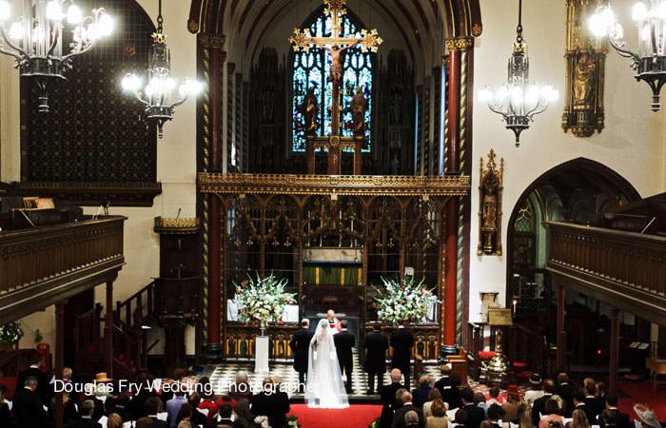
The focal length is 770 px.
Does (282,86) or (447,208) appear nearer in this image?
(447,208)

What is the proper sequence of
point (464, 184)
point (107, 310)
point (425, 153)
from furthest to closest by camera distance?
point (425, 153), point (464, 184), point (107, 310)

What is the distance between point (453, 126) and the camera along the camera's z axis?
1886cm

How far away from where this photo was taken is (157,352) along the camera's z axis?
733 inches

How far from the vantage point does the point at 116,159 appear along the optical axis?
62.0 ft

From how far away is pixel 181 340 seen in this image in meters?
17.8

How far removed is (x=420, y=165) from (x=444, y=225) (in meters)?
9.83

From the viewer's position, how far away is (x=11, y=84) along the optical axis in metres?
18.5

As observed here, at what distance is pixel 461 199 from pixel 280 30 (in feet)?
48.6

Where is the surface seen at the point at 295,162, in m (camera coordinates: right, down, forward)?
(-1.52, -2.10, 31.06)

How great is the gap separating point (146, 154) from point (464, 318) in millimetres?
8760

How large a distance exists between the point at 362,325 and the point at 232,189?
455 cm

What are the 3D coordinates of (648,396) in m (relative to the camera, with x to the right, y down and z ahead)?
(6.78, 3.92, 16.47)

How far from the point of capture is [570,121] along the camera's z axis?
18516mm

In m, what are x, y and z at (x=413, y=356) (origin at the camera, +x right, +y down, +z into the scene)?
(1.96, 3.47, 18.69)

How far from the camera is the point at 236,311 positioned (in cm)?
1928

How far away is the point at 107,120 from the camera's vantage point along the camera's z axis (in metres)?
18.9

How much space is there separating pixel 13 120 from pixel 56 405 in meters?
9.37

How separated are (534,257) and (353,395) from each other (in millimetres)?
9457

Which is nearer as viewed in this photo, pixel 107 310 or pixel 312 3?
pixel 107 310

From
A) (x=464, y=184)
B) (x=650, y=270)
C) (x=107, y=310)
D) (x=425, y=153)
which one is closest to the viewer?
(x=650, y=270)

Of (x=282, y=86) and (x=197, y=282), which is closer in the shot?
(x=197, y=282)

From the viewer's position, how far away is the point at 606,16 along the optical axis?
10.7 metres
